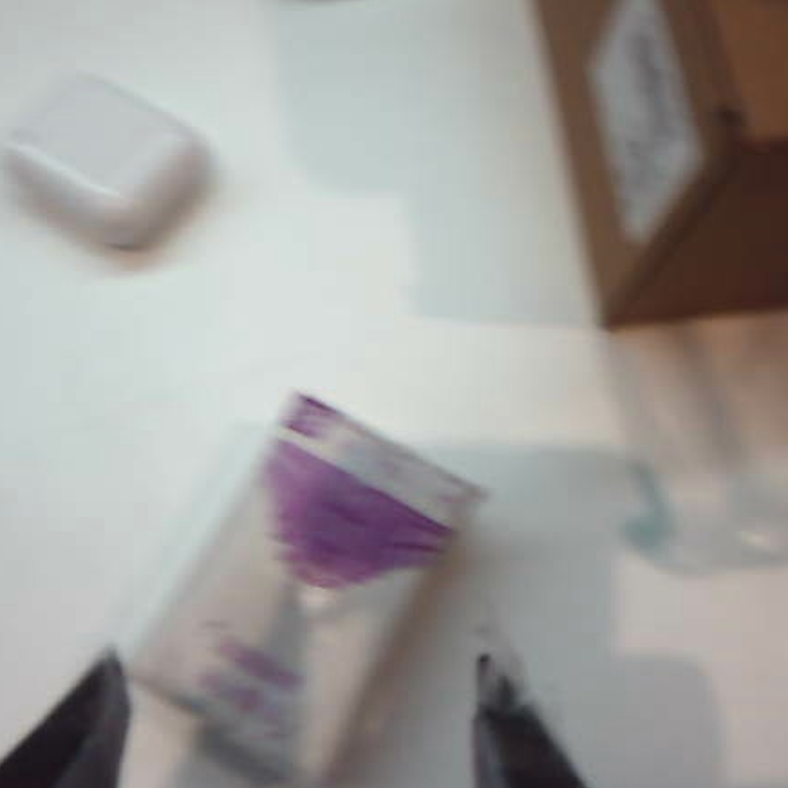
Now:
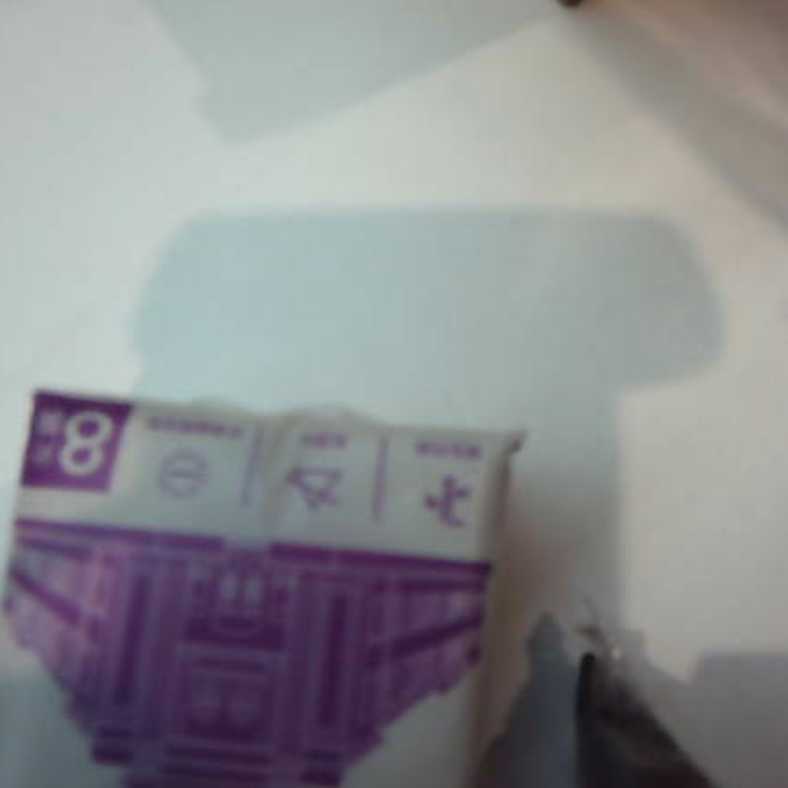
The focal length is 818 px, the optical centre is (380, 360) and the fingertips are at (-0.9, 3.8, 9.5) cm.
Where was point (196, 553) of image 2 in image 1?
[344, 478]
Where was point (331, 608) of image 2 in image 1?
[374, 516]
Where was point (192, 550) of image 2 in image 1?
[343, 476]
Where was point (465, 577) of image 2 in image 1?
[433, 528]
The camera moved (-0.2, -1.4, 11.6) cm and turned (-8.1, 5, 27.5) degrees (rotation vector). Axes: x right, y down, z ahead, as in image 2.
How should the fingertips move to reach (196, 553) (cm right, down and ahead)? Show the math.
Match in image 1: (344, 478)
Lens distortion: small
With the camera's turn undone = (344, 478) rotated by (8.1, -5, -27.5) degrees = (307, 386)
Parallax in y = 386 − 553 = -167 px
Pixels from centre = 386 − 360 = 26 px
Depth = (focal length × move down − pixels from centre × move ahead) ÷ parallax = (818 × (-1.4) − 26 × 11.6) ÷ (-167) = (-1145.2 − 301.6) ÷ (-167) = -1446.8 ÷ (-167) = 8.7 cm
Right of the camera = (x − centre x) × depth ÷ focal length = (196 − 380) × 8.7 ÷ 818 = -2.0 cm
Down from the camera = (y − centre y) × depth ÷ focal length = (553 − 360) × 8.7 ÷ 818 = 2.1 cm
Offset = (right, down, depth) − fingertips = (-2.0, 2.1, 8.7) − (-0.9, 3.8, 9.5) = (-1.1, -1.7, -0.8) cm
Would the fingertips close on that exact spot? no
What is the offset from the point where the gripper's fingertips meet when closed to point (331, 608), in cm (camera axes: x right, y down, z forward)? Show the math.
Match in image 1: (374, 516)
Lens distortion: small
With the camera's turn undone = (374, 516) rotated by (8.1, -5, -27.5) degrees = (350, 405)
Parallax in y = 405 − 608 = -203 px
Pixels from centre = 405 − 360 = 45 px
Depth = (focal length × move down − pixels from centre × move ahead) ÷ parallax = (818 × (-1.4) − 45 × 11.6) ÷ (-203) = (-1145.2 − 522) ÷ (-203) = -1667.2 ÷ (-203) = 8.2 cm
Right of the camera = (x − centre x) × depth ÷ focal length = (331 − 380) × 8.2 ÷ 818 = -0.5 cm
Down from the camera = (y − centre y) × depth ÷ focal length = (608 − 360) × 8.2 ÷ 818 = 2.5 cm
Offset = (right, down, depth) − fingertips = (-0.5, 2.5, 8.2) − (-0.9, 3.8, 9.5) = (0.4, -1.3, -1.3) cm
Would the fingertips close on that exact spot? maybe
